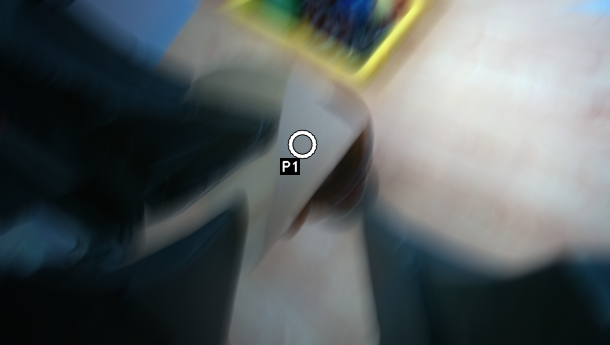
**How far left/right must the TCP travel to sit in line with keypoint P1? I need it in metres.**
0.006 m right

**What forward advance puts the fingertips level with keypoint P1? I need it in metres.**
0.016 m

